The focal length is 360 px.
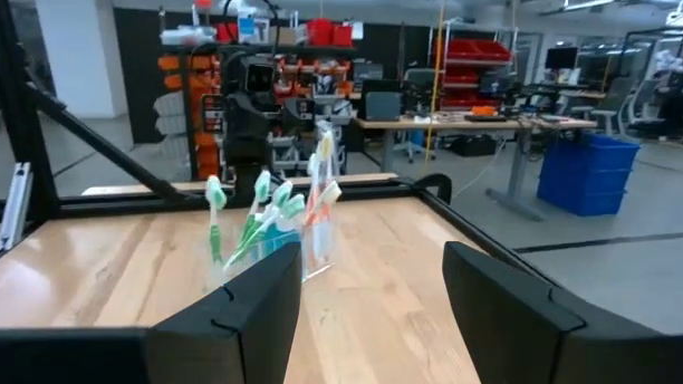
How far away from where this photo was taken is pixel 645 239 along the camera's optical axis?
2590 mm

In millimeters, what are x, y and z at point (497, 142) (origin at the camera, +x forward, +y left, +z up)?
(4627, -1988, 635)

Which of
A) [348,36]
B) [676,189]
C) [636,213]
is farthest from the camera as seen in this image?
[676,189]

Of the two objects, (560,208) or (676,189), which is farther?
(676,189)

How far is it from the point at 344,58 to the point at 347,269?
2004 millimetres

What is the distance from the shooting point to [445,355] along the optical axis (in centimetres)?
36.2

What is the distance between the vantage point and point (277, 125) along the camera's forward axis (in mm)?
570

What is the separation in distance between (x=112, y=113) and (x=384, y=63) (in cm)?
376.6

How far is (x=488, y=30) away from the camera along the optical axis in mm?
5279

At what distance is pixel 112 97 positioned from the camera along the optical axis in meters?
4.73

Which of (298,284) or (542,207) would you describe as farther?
(542,207)

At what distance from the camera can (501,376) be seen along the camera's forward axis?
7.6cm

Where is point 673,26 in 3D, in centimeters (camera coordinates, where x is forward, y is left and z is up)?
(480.6, -438.3, 218.9)

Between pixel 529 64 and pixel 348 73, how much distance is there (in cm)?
436.9

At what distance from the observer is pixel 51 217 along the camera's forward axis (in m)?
0.63

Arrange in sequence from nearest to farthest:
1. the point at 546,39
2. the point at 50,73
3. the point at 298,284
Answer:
1. the point at 298,284
2. the point at 50,73
3. the point at 546,39

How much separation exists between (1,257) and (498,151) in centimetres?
466.2

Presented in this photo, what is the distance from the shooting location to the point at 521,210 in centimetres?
295.7

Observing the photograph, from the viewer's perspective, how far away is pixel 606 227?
9.035ft

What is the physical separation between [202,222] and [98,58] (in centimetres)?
516.9

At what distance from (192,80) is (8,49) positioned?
2025mm

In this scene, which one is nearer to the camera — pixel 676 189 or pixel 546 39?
pixel 676 189

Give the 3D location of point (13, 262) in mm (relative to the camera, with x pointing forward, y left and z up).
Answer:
(494, 457, -99)
